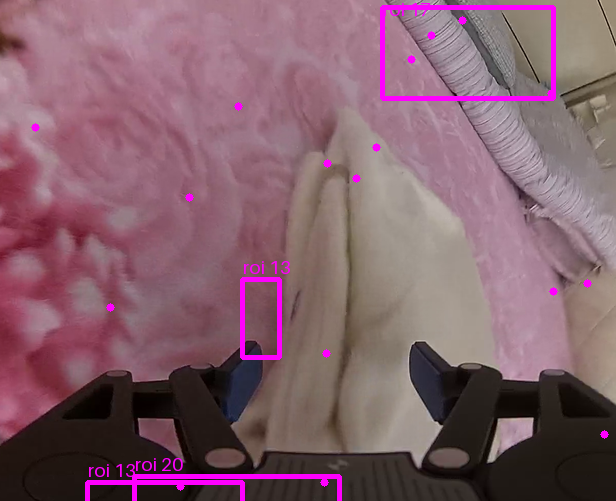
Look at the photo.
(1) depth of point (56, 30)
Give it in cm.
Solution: ~15.3 cm.
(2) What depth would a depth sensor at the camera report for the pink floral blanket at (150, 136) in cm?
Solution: ~19.1 cm.
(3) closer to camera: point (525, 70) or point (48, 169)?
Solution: Point (48, 169).
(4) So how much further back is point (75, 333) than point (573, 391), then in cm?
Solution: ~6.2 cm.
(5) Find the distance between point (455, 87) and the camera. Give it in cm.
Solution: ~77.1 cm.
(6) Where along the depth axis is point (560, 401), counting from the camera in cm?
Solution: ~7.3 cm.
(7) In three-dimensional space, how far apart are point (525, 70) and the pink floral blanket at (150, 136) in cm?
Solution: ~251.4 cm.
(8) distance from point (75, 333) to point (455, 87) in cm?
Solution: ~87.0 cm.
